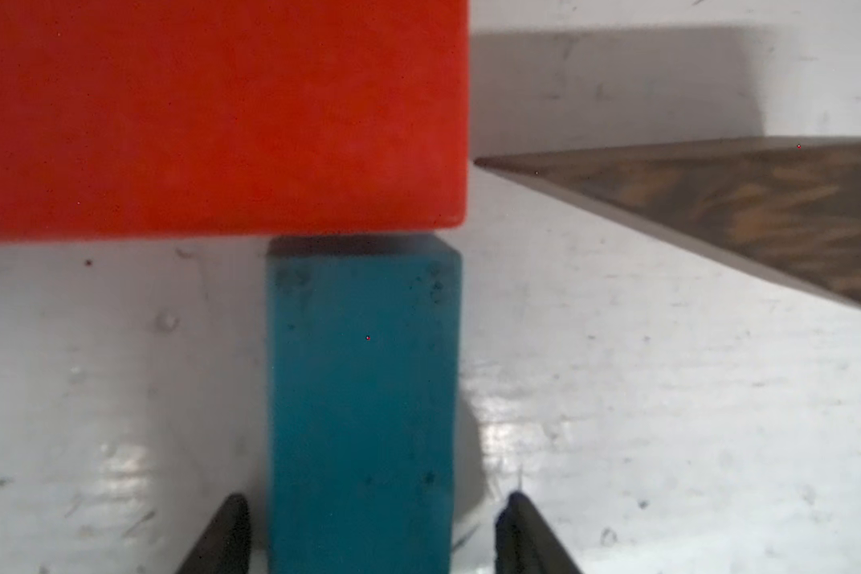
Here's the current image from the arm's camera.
(1) In the end effector frame, what up/down move lines me up with the red brick? (in centimeters) No need to be exact.
Solution: up by 7 cm
(2) What is the vertical displacement of the brown wedge from the gripper axis in the gripper's frame? (in centimeters) No need to be exact.
Solution: up by 5 cm
(3) lateral offset of the red brick from the gripper fingers? (in centimeters) No need to be exact.
Solution: left by 2 cm
(4) What planar nudge makes the fingers point straight at the blue bar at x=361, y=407? (in centimeters) No need to be exact.
Solution: left by 0 cm and up by 3 cm
